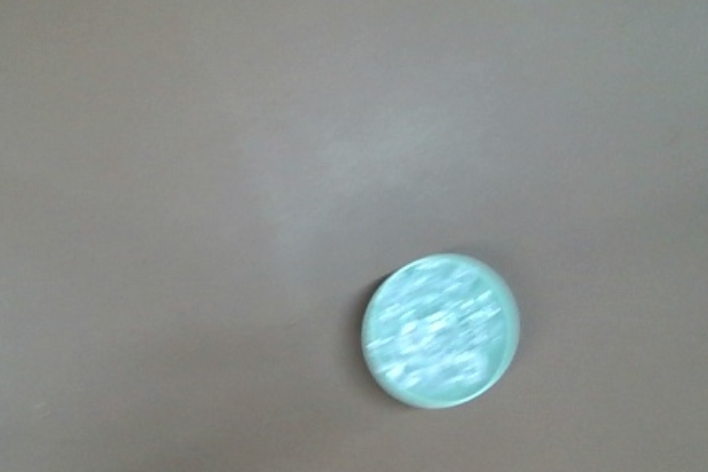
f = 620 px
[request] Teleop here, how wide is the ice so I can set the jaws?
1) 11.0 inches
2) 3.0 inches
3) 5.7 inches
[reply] 3)
